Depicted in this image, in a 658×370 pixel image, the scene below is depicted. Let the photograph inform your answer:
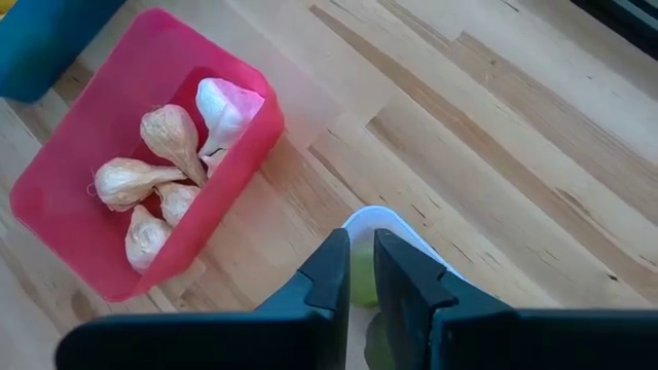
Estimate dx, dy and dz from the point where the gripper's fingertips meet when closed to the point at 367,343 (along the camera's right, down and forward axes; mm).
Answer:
(13, 101, 141)

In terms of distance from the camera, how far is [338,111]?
0.28 m

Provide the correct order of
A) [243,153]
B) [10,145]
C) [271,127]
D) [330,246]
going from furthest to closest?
[10,145] → [271,127] → [243,153] → [330,246]

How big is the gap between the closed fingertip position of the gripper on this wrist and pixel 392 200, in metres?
0.16

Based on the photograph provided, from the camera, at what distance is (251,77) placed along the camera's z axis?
0.784ft

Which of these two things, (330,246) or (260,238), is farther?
(260,238)

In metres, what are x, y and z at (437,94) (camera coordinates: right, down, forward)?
(0.082, -0.074, 0.270)

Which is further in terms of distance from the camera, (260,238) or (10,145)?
(10,145)

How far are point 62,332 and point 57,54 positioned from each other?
0.25 metres

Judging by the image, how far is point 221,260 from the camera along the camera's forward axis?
0.28 metres

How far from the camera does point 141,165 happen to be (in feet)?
0.89

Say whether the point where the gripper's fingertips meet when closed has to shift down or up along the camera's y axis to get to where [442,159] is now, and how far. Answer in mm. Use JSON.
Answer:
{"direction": "up", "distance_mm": 39}

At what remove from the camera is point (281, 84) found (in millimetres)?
291

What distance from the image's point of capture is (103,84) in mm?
247

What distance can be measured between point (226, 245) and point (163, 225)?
51 millimetres

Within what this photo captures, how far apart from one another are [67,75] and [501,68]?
15.80 inches

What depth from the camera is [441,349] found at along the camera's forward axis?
2.26 inches

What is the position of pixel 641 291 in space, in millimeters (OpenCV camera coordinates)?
(215, 75, 233)

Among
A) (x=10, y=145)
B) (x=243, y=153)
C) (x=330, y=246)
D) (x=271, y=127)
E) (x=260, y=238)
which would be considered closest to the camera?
(x=330, y=246)

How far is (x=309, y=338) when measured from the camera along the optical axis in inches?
1.37

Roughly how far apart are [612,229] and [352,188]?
0.632 ft

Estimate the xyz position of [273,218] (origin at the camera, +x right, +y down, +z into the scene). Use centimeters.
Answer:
(-5.2, 2.7, 27.9)

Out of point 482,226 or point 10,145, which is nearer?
point 482,226

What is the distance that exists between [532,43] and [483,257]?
0.570ft

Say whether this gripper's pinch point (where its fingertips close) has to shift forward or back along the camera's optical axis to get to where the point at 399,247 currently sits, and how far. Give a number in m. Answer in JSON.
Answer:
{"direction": "back", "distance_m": 0.020}

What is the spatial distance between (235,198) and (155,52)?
132 mm

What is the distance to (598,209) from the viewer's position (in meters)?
0.24
